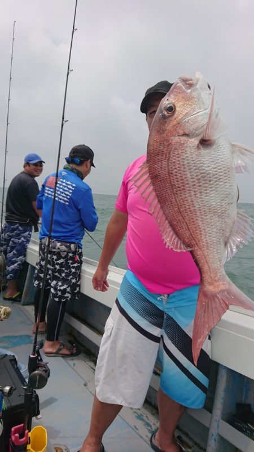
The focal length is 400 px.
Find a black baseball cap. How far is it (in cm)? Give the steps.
Location: (154, 91)
Edge pixels: (140, 107), (169, 82)
Apparent size = √((169 − 140)² + (107 − 82)²) = 38 px
Real size ≈ 18.2 cm
Distance from the camera = focal length × real size / apparent size = 400 × 18.2 / 38 = 191.6 cm
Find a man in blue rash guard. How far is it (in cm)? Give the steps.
Location: (64, 244)
Edge pixels: (48, 354), (75, 146)
Apparent size = √((75 − 48)² + (354 − 146)²) = 210 px
Real size ≈ 160.3 cm
Distance from the camera = focal length × real size / apparent size = 400 × 160.3 / 210 = 305.3 cm
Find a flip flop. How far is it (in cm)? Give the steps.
Location: (66, 347)
Edge pixels: (44, 352), (76, 355)
Apparent size = √((76 − 44)² + (355 − 352)²) = 32 px
Real size ≈ 24.6 cm
Distance from the camera = focal length × real size / apparent size = 400 × 24.6 / 32 = 307.5 cm
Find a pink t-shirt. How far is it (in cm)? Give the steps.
Location: (152, 244)
Edge pixels: (125, 173), (173, 292)
Apparent size = √((173 − 125)² + (292 − 173)²) = 128 px
Real size ≈ 58.2 cm
Distance from the camera = focal length × real size / apparent size = 400 × 58.2 / 128 = 181.9 cm
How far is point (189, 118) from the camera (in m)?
1.45
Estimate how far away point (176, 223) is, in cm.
150.9
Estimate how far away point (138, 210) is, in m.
1.86
